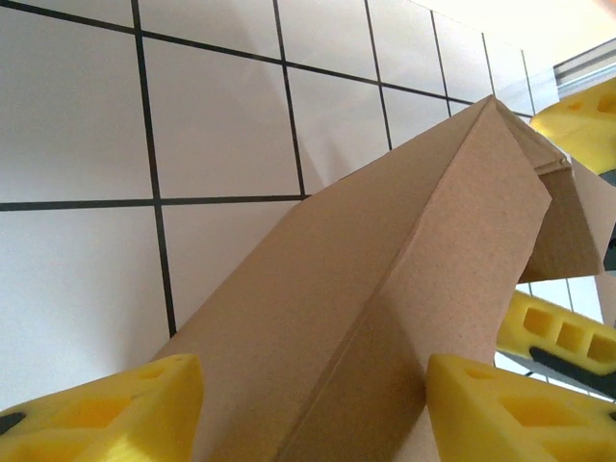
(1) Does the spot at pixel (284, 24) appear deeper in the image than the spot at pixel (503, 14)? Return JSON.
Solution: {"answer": false}
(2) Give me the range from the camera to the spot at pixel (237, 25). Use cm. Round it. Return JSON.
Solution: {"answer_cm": 26}
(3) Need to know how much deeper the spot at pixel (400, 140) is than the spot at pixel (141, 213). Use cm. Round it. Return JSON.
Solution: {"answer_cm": 13}
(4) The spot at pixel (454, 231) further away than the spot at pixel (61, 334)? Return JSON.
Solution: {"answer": false}
